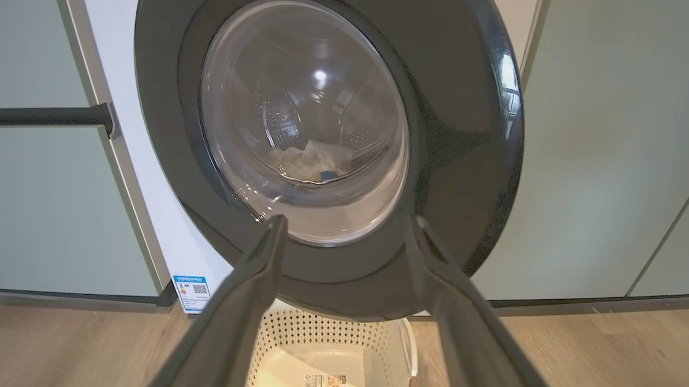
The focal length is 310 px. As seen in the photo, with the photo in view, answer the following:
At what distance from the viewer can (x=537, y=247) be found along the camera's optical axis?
0.59 meters

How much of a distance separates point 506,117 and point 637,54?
1.256 feet

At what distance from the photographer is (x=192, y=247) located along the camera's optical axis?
0.59 metres

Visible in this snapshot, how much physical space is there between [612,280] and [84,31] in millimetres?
1062

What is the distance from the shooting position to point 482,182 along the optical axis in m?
0.24

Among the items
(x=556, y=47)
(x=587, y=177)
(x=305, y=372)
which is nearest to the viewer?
(x=556, y=47)

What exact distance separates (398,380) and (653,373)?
56.9 cm

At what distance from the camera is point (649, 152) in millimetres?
486

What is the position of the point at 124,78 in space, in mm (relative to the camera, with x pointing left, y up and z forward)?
(314, 164, 422)

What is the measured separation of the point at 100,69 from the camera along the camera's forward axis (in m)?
0.41

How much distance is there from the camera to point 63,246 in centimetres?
59.2

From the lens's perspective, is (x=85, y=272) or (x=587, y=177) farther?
(x=85, y=272)

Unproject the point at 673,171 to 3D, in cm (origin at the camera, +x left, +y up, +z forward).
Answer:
(-58.9, 3.8, 50.7)

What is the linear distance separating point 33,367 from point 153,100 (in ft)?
2.21

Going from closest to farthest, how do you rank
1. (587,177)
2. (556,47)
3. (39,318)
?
1. (556,47)
2. (587,177)
3. (39,318)

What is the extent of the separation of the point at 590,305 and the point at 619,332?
0.276ft

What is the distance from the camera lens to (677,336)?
673 mm

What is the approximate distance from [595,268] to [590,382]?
0.23 m

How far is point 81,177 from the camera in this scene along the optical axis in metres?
0.51

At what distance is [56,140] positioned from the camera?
471 millimetres

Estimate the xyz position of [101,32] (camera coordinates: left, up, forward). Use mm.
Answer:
(326, 216, 387)

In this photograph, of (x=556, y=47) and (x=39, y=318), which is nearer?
(x=556, y=47)

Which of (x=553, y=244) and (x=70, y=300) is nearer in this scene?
(x=553, y=244)
